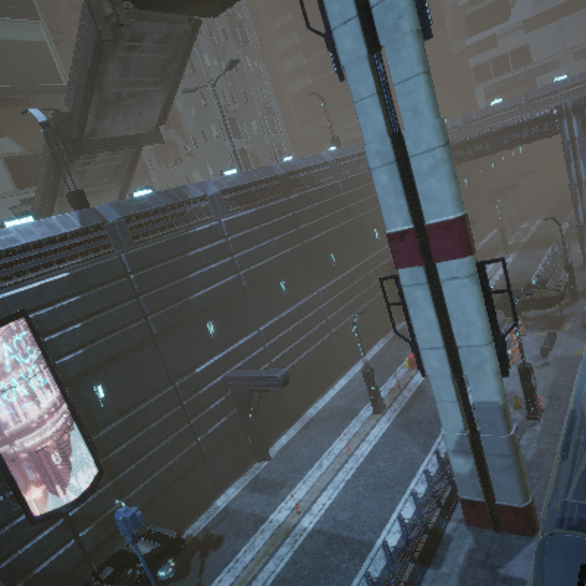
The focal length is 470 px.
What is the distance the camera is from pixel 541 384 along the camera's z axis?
22.1 meters

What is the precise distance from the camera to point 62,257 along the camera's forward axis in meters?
18.3

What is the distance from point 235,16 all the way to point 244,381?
135 feet

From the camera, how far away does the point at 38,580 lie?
15478 millimetres

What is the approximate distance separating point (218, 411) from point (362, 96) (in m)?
15.5

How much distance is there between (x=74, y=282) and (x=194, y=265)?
579 centimetres

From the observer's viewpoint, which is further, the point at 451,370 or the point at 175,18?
the point at 175,18

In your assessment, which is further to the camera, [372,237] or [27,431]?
[372,237]

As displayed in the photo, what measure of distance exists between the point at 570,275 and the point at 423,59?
78.2ft

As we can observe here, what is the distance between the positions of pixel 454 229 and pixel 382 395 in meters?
15.9

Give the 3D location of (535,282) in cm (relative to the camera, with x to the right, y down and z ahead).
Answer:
(1491, -56, 2866)

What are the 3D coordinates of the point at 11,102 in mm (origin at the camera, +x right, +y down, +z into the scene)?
(-19949, -13427, 34267)

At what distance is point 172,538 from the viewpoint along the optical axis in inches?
679

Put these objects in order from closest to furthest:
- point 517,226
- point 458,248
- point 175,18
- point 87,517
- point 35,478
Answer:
point 458,248, point 35,478, point 87,517, point 175,18, point 517,226

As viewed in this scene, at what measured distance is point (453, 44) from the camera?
241 feet

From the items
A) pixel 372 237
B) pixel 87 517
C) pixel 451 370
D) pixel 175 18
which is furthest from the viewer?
pixel 372 237

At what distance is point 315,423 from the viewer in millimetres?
25592

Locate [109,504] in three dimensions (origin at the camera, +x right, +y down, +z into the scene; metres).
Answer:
(-6.94, 8.06, 17.62)

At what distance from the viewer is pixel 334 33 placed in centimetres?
1226

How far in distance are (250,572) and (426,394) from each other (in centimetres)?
1281

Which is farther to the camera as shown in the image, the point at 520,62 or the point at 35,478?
the point at 520,62

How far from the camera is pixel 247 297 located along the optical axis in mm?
24931

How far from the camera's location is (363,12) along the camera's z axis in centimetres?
1154
